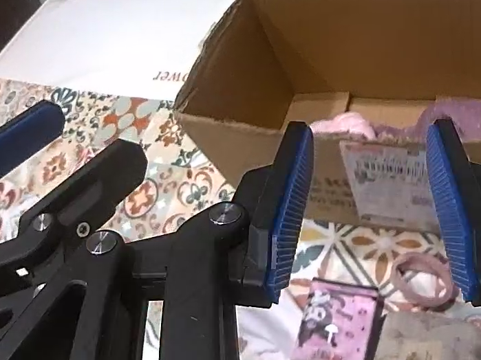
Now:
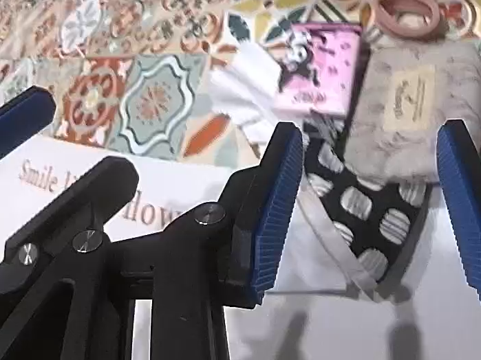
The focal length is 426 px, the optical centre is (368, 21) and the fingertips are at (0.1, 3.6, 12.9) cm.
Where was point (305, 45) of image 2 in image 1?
[325, 306]
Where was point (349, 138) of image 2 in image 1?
out of view
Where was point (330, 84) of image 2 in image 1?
[347, 347]
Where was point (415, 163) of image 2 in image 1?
out of view
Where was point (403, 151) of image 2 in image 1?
out of view
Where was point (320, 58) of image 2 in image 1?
[338, 321]
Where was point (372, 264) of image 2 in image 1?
out of view
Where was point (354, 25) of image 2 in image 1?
[371, 289]
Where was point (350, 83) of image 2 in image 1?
[365, 347]
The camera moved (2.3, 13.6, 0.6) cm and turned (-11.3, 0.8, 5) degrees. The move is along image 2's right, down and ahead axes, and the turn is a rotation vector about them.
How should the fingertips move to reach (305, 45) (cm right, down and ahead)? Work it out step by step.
In image 1: (325, 306)
Lens distortion: too large to triangulate
Depth by eye ≈ 28.1 cm
Right of the camera = (x - centre x) * depth / focal length = (305 - 368) * 28.1 / 426 = -4.2 cm
Down from the camera = (y - centre y) * depth / focal length = (45 - 21) * 28.1 / 426 = 1.6 cm
Offset = (right, down, depth) - fingertips = (-4.2, 1.6, 28.1) - (0.1, 3.6, 12.9) = (-4.3, -2.0, 15.2) cm
If I closed now, would that point be between the fingertips? no
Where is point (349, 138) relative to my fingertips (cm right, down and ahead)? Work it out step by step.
In image 1: out of view, so can't triangulate
Depth by eye ≈ 22.4 cm
Right of the camera = (x - centre x) * depth / focal length = (349 - 368) * 22.4 / 426 = -1.0 cm
Down from the camera = (y - centre y) * depth / focal length = (138 - 21) * 22.4 / 426 = 6.2 cm
Offset = (right, down, depth) - fingertips = (-1.0, 6.2, 22.4) - (0.1, 3.6, 12.9) = (-1.1, 2.6, 9.5) cm
If I closed now, would that point be between the fingertips? no
